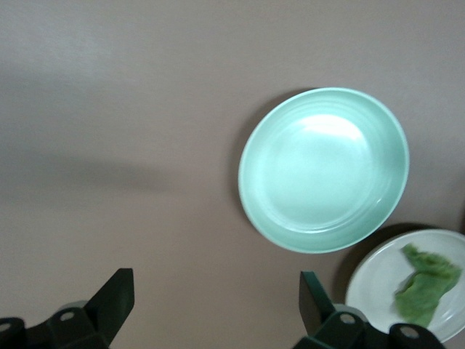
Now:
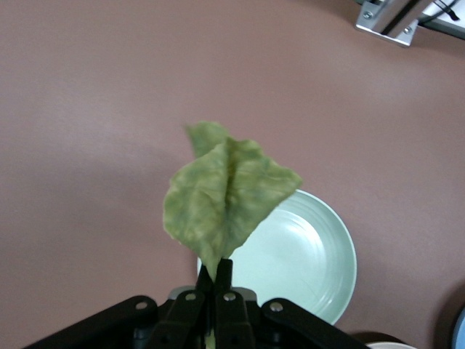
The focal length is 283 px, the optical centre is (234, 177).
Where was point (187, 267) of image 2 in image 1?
[225, 195]
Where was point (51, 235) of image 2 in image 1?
[69, 190]
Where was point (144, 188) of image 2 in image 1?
[158, 118]
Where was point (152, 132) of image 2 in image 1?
[148, 44]
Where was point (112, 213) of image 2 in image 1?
[129, 153]
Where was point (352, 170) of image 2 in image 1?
[401, 52]
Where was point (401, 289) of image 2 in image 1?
[446, 176]
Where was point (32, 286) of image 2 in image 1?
[70, 241]
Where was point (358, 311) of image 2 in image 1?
[402, 204]
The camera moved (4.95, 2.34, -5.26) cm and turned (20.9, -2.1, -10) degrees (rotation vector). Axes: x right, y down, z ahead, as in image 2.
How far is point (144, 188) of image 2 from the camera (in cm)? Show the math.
Match in image 1: (158, 118)
Lens distortion: small
With the camera's turn undone = (158, 118) rotated by (-20.9, 2.1, 10) degrees = (172, 211)
Shift in x = 172 - 144 = 28 px
Pixels from centre = 172 - 234 = -62 px
Depth = (focal length × move right - pixels from centre × move ahead) / shift = (283 × 4.95 - (-62) × (-5.26)) / 28 = (1400.85 - 326.12) / 28 = 1074.73 / 28 = 38.4 cm
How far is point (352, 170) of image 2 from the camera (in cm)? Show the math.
Match in image 1: (401, 52)
Lens distortion: small
With the camera's turn undone = (401, 52) rotated by (-20.9, 2.1, 10) degrees = (413, 190)
Shift in x = 413 - 352 = 61 px
Pixels from centre = 413 - 234 = 179 px
Depth = (focal length × move right - pixels from centre × move ahead) / shift = (283 × 4.95 - 179 × (-5.26)) / 61 = (1400.85 - (-941.54)) / 61 = 2342.39 / 61 = 38.4 cm
